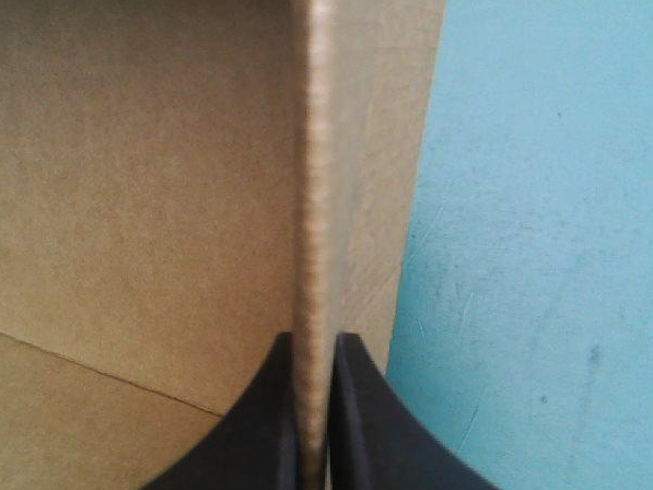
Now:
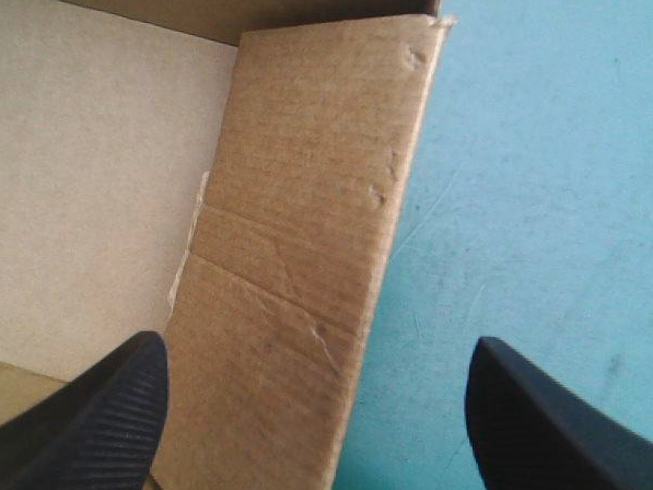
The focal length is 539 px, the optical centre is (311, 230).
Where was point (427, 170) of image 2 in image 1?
[418, 207]
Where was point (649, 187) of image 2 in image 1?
[601, 206]
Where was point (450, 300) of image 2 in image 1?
[446, 307]
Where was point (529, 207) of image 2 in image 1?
[503, 229]
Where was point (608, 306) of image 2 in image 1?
[581, 305]
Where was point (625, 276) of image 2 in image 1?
[591, 278]
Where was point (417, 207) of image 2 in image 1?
[413, 235]
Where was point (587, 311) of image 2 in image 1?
[563, 309]
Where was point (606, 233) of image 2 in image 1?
[570, 245]
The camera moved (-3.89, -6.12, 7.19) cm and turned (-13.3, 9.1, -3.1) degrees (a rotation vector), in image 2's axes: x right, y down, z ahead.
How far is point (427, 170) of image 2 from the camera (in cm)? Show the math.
Match in image 1: (418, 207)
Lens distortion: small
Without the rotation = (418, 207) rotated by (13.3, -9.1, 3.1) degrees = (338, 83)
Shift in x = 338 - 427 = -89 px
Pixels from centre = 338 - 311 = 27 px
Depth = (focal length × move right - pixels from centre × move ahead) / shift = (539 × (-3.89) - 27 × 7.19) / (-89) = (-2096.71 - 194.13) / (-89) = -2290.84 / (-89) = 25.7 cm
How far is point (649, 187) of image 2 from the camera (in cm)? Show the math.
Match in image 1: (601, 206)
Lens distortion: small
Without the rotation = (601, 206) rotated by (13.3, -9.1, 3.1) degrees = (510, 96)
Shift in x = 510 - 649 = -139 px
Pixels from centre = 510 - 311 = 199 px
Depth = (focal length × move right - pixels from centre × move ahead) / shift = (539 × (-3.89) - 199 × 7.19) / (-139) = (-2096.71 - 1430.81) / (-139) = -3527.52 / (-139) = 25.4 cm
